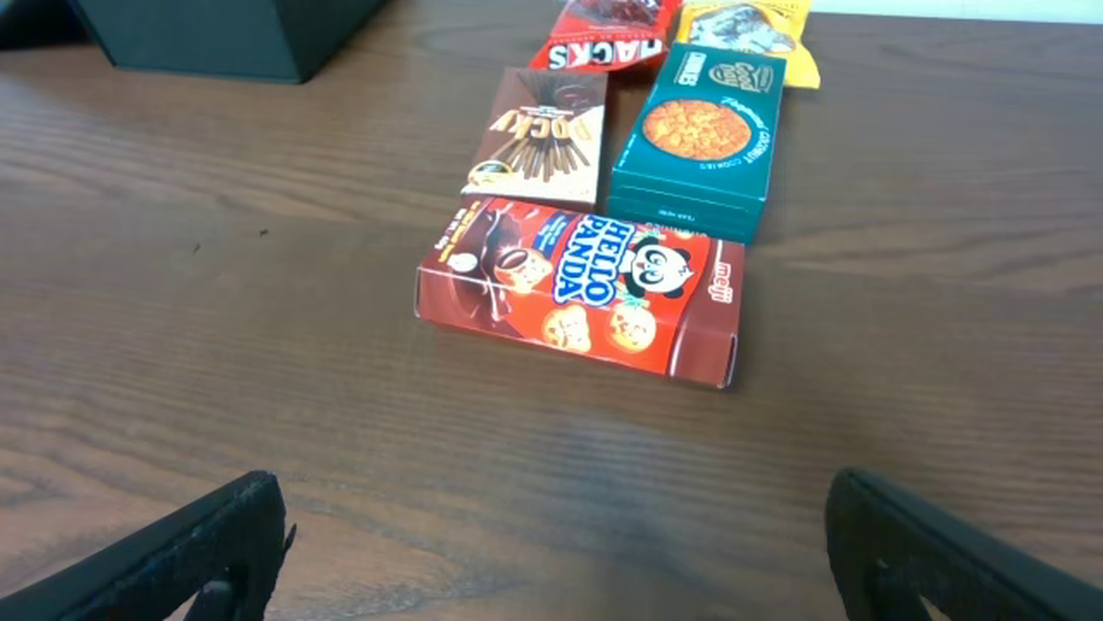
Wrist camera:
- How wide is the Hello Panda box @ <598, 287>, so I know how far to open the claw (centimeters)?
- 6.6 cm
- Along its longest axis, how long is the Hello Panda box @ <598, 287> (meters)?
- 0.141 m
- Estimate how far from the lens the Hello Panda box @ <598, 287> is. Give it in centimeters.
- 24.5 cm
